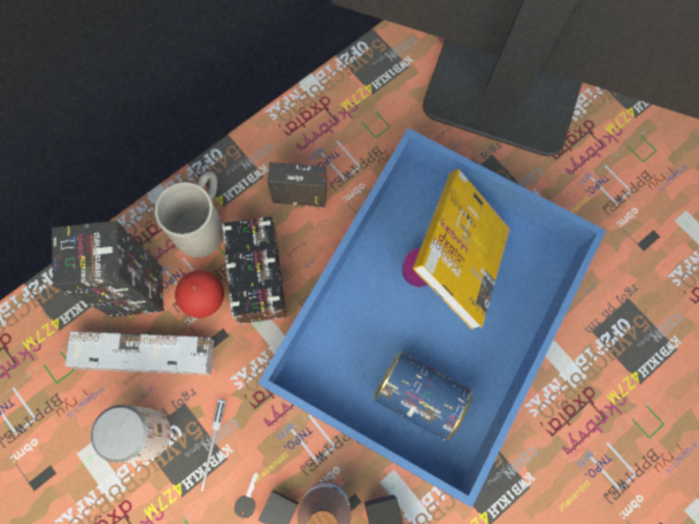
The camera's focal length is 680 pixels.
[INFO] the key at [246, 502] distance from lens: 88.0 centimeters
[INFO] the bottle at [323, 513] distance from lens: 66.3 centimeters
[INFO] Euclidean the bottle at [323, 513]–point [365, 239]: 41.8 centimeters
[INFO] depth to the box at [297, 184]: 90.5 centimeters
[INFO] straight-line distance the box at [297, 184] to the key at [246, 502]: 42.1 centimeters
